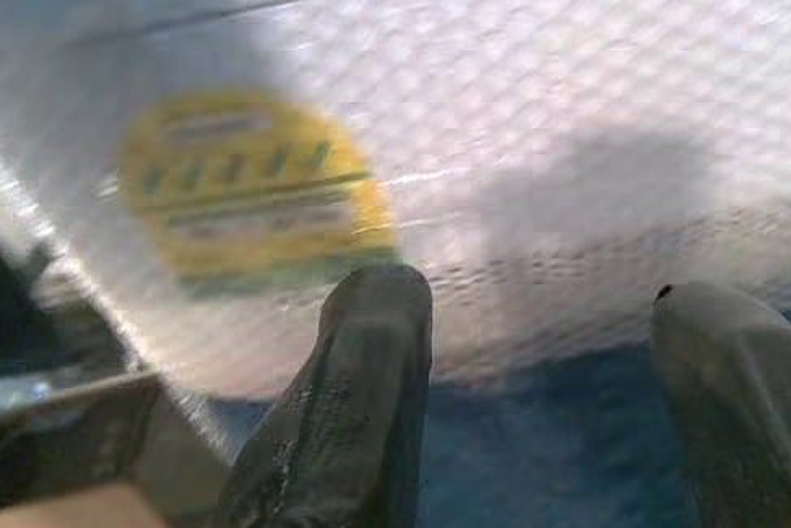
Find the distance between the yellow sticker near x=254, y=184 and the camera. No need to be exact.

8 in

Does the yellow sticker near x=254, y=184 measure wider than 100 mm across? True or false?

false

